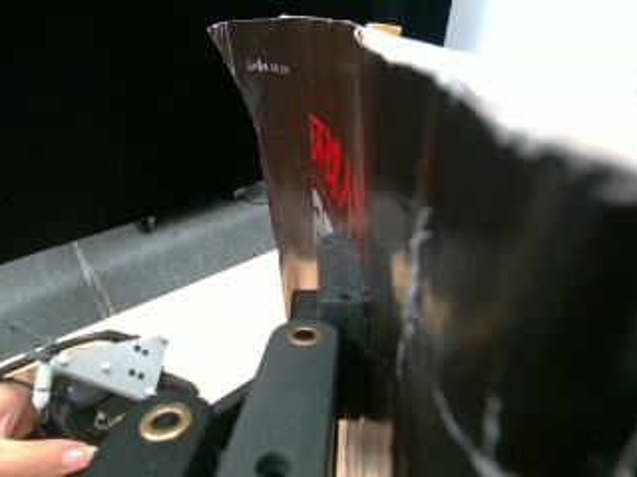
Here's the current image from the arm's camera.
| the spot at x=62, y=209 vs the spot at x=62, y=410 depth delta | 103 cm. |
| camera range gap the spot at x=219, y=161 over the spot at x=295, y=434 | 157 cm. |
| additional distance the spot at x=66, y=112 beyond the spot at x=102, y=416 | 87 cm. |
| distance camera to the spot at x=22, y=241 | 130 cm. |
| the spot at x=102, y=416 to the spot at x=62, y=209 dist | 121 cm. |
